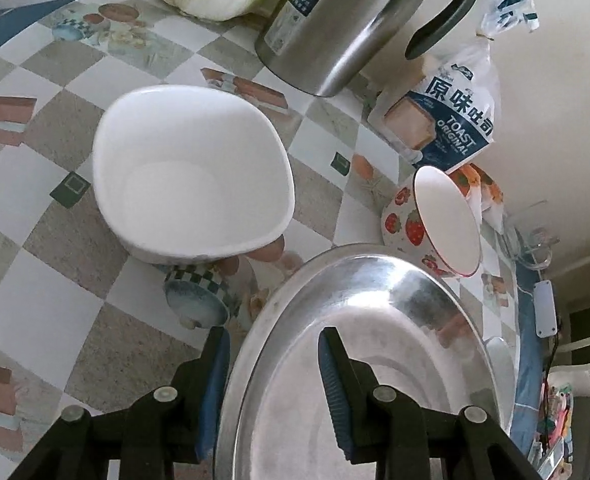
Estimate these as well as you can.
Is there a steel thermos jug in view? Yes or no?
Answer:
Yes.
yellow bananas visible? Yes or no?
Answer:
No.
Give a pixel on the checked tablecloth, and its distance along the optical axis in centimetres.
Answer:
(19, 171), 14.8 cm
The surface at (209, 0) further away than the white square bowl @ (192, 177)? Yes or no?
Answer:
Yes.
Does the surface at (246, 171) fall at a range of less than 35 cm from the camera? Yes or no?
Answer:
Yes.
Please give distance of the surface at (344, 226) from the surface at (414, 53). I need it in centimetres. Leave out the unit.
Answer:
18.6
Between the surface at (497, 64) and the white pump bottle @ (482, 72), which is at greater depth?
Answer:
No white pump bottle in this image.
